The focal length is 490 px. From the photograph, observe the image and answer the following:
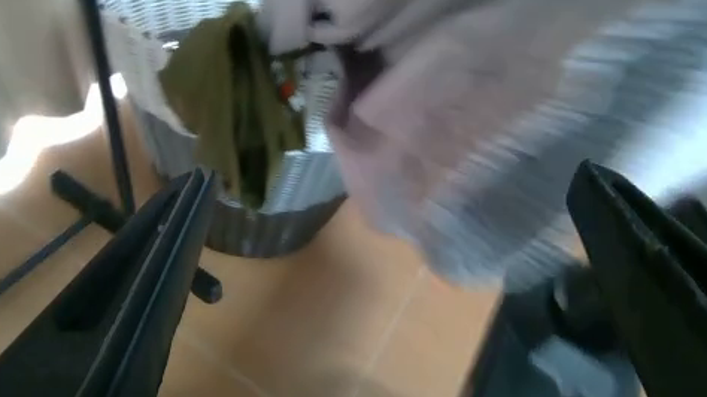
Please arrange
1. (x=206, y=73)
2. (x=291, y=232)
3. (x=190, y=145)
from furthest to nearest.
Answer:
(x=291, y=232)
(x=190, y=145)
(x=206, y=73)

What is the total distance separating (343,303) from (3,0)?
76.9cm

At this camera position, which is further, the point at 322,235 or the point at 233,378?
the point at 322,235

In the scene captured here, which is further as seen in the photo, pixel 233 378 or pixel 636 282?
pixel 233 378

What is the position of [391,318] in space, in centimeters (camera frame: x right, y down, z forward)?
(7.5, 24.0, 97.5)

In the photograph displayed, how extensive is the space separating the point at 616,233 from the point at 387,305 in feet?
2.754

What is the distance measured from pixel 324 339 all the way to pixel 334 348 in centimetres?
2.5

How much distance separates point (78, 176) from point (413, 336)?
2.400 feet

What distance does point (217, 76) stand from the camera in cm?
54.1

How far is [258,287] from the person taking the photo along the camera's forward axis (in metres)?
0.929

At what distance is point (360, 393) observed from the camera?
2.837ft

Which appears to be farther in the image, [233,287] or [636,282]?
[233,287]

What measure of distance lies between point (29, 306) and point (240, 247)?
0.355 metres

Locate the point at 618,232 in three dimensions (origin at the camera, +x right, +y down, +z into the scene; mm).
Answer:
(95, 12, 174)

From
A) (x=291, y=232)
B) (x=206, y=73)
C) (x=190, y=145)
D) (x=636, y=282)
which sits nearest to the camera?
(x=636, y=282)

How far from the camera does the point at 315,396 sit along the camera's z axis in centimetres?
83.8

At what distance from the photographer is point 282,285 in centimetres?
94.6

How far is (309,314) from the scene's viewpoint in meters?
0.927

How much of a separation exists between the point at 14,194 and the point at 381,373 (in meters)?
0.756

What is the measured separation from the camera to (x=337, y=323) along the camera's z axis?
36.75 inches

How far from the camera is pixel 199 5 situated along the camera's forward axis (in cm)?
81.0

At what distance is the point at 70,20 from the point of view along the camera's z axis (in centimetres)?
88.9

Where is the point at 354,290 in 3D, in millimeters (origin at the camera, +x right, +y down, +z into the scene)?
(1, 185, 987)
